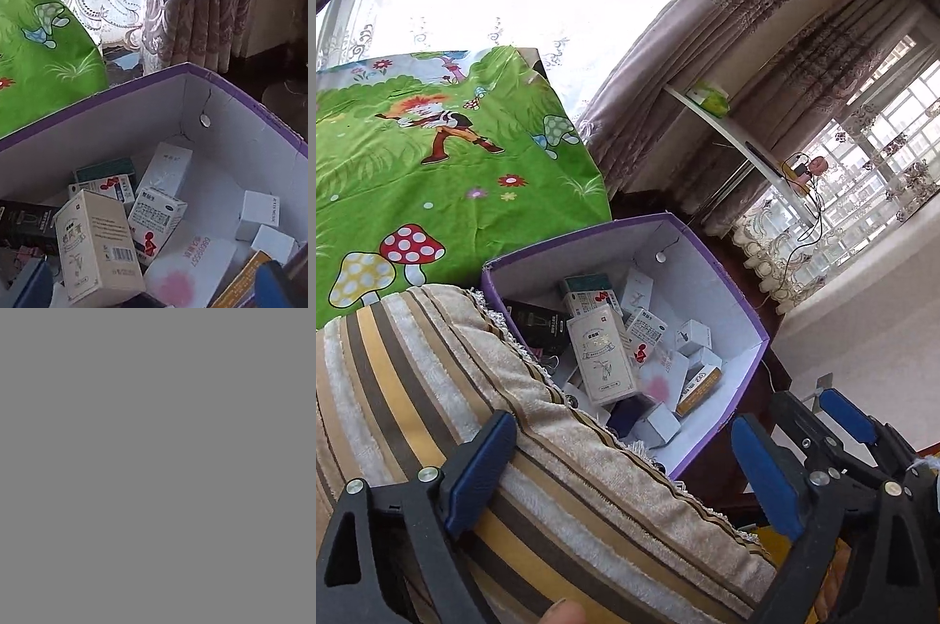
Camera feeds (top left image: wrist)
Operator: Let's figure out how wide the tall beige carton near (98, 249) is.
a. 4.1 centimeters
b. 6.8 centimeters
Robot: b
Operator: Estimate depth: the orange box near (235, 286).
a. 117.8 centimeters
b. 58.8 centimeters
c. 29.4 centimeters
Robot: c
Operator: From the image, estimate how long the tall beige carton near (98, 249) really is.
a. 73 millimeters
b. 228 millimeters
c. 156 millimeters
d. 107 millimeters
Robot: d
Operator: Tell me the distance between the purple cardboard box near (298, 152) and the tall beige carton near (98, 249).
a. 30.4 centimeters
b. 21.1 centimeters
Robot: b
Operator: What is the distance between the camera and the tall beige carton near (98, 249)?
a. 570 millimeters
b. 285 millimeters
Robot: b
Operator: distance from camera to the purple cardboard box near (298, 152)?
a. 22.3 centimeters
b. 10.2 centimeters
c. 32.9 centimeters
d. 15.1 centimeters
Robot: c
